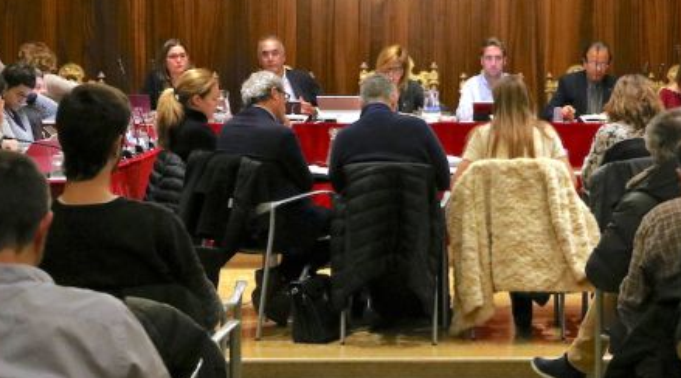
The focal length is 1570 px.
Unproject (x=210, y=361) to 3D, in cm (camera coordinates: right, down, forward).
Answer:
(-31, 42, 380)

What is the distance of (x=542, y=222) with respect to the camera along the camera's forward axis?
22.5 ft

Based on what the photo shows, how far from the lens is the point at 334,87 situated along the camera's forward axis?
13.2 meters

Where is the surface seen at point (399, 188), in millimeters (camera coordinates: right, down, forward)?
(255, -3, 6785)

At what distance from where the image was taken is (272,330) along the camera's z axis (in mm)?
7380

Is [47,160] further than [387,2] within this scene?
No

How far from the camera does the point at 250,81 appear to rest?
24.2ft

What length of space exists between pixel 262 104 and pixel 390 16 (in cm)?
591

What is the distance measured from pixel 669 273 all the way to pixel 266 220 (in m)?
3.22

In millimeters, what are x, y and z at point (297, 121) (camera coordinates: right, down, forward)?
(-281, -438, 10210)

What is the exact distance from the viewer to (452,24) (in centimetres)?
1311

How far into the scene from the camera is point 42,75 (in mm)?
10100

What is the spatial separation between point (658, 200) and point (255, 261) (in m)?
5.26

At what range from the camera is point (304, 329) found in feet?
23.2

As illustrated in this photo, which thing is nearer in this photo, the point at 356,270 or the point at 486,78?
the point at 356,270

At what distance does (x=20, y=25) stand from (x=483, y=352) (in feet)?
24.1

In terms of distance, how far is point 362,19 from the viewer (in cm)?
1316

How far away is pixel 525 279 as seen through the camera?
271 inches

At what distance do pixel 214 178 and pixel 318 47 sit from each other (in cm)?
626

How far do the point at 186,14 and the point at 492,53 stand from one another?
2.90m

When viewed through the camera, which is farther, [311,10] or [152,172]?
[311,10]
